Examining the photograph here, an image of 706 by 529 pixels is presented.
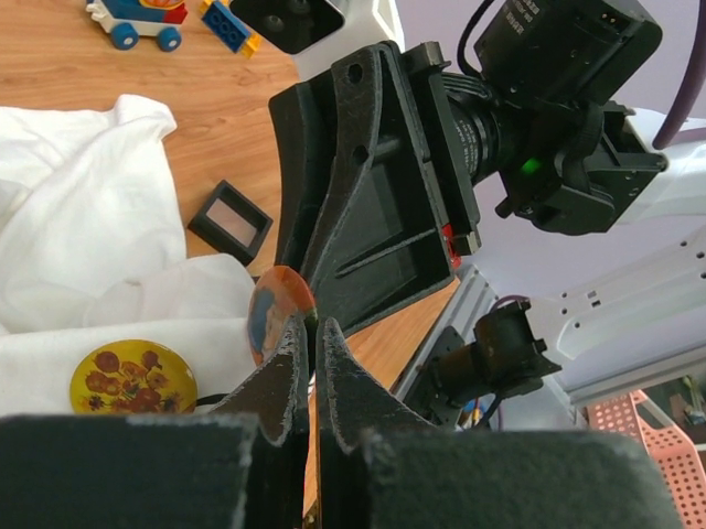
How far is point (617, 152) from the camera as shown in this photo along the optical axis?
0.288 meters

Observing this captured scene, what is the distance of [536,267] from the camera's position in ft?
2.715

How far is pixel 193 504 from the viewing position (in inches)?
1.15

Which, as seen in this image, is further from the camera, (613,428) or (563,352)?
(613,428)

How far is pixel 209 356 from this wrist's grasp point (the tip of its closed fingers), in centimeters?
5.9

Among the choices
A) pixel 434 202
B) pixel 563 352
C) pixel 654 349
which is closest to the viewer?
pixel 434 202

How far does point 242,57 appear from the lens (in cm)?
67.2

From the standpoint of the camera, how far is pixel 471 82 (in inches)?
9.47

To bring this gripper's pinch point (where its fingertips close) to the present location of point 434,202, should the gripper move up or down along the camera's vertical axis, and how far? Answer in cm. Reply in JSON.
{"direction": "up", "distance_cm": 4.4}

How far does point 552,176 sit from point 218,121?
412mm

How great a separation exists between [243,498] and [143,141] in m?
0.471

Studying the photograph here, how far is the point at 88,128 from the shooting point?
1.376 feet

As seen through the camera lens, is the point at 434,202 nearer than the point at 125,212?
Yes

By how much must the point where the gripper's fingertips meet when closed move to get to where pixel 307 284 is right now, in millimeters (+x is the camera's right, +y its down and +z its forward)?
(-4, -12, 19)

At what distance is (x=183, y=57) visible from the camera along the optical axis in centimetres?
57.3

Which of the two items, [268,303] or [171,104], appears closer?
[268,303]

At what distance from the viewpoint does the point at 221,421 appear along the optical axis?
3.3 centimetres

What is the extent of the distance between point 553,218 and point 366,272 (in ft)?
0.501

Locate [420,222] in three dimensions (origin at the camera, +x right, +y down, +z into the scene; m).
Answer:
(0.027, -0.017, 0.198)

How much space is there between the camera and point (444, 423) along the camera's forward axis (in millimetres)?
563

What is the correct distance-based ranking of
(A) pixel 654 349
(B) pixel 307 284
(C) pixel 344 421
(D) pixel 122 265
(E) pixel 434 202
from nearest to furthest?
(C) pixel 344 421
(B) pixel 307 284
(E) pixel 434 202
(D) pixel 122 265
(A) pixel 654 349

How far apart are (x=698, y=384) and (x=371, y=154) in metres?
5.667

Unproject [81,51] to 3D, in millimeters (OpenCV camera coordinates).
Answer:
(-275, -216, 460)

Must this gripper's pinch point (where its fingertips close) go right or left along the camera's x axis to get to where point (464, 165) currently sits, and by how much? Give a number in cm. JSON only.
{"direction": "right", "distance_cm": 6.0}

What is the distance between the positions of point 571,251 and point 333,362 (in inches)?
30.63

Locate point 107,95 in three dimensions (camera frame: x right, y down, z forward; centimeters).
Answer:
(-24.4, -16.8, 45.6)

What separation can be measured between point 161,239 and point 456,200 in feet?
0.985
